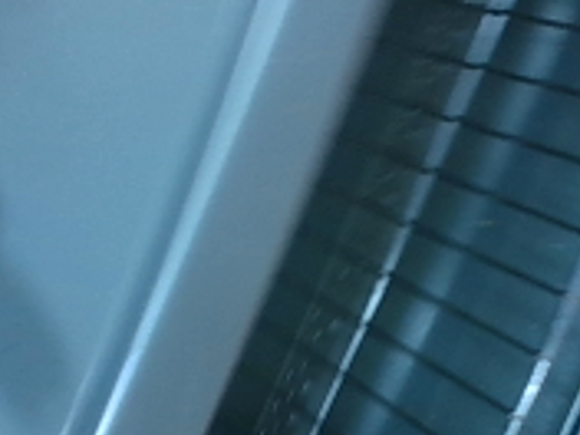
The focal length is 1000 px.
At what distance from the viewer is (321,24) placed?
0.217 metres

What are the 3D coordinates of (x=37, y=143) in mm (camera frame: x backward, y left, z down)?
(-265, 65, -19)

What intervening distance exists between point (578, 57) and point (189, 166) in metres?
0.185

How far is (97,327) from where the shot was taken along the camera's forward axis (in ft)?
0.751

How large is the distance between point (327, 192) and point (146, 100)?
0.182 meters

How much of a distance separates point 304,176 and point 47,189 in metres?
0.074

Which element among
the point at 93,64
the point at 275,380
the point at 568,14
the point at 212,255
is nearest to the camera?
the point at 212,255

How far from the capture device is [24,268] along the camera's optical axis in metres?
0.255

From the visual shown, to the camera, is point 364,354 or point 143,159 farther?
point 364,354

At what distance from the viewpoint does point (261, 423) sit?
400 mm

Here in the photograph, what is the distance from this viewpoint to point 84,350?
230 millimetres

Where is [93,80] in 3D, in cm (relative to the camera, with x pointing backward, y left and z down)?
(-25.3, 4.8, -3.4)

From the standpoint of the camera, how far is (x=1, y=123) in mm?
280

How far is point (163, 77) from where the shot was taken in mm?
233

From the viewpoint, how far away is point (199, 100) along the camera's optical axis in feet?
0.731

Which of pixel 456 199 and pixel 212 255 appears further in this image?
pixel 456 199

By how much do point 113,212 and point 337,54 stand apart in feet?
0.208

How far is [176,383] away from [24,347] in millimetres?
48

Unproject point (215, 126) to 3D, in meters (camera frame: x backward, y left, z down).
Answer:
(-0.219, 0.016, -0.019)

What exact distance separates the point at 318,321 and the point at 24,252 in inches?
6.40

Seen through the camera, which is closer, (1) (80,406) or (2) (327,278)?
(1) (80,406)

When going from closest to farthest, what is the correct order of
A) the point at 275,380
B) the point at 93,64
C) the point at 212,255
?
the point at 212,255
the point at 93,64
the point at 275,380

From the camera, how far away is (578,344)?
313mm
